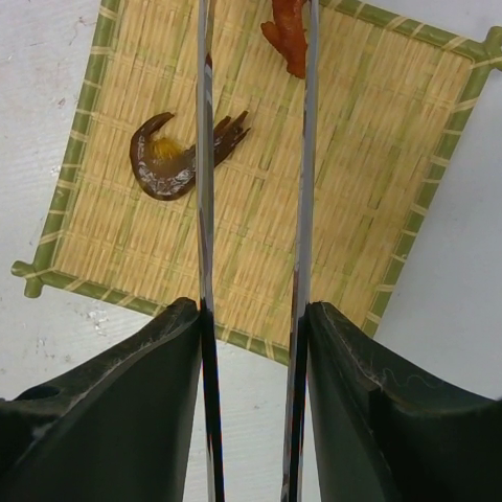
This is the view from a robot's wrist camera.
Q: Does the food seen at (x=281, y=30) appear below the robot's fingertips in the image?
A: Nope
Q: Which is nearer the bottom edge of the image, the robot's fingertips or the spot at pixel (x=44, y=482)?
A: The spot at pixel (x=44, y=482)
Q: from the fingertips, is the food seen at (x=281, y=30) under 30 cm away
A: Yep
